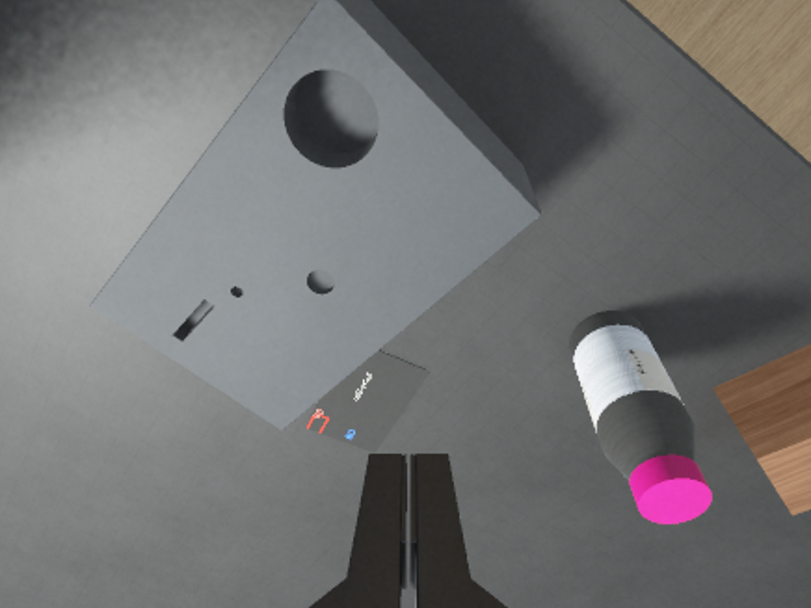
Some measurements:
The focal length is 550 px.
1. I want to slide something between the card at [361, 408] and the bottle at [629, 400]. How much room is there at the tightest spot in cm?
8.9
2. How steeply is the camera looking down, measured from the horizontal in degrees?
58
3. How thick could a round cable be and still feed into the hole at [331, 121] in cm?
3.6
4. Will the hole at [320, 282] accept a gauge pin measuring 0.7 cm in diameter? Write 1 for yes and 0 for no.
1
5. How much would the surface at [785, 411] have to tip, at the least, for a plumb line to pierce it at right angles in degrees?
90
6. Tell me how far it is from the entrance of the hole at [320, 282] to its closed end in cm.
0.5
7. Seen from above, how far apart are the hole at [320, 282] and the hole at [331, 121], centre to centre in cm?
7.1
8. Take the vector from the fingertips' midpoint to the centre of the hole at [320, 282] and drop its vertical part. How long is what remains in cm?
5.4
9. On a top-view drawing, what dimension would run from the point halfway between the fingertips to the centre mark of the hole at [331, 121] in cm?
5.4
